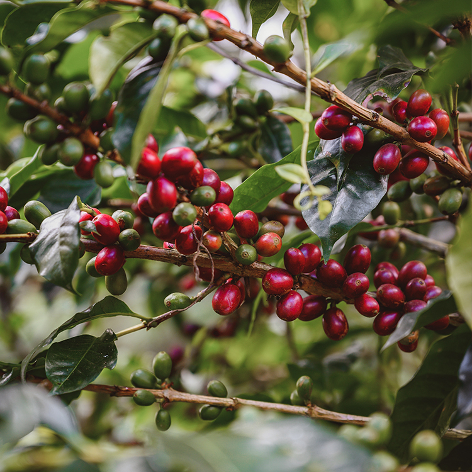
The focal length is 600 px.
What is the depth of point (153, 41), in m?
0.249
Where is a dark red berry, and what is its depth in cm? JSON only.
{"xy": [289, 306], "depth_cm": 27.9}
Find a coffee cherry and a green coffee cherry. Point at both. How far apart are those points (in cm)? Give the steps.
Coffee cherry: pixel (335, 324), depth ≈ 29.5 cm
Green coffee cherry: pixel (143, 379), depth ≈ 31.0 cm
Gap in the image plane ≈ 10.1 cm
Depth gap = 31.0 - 29.5 = 1.5 cm
Total distance = √(gap in the image plane² + depth gap²) = √(10.1² + 1.5²) = 10.2 cm
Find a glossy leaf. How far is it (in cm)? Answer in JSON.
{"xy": [58, 246], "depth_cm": 25.4}
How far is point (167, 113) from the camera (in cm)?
41.8
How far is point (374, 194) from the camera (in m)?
0.280
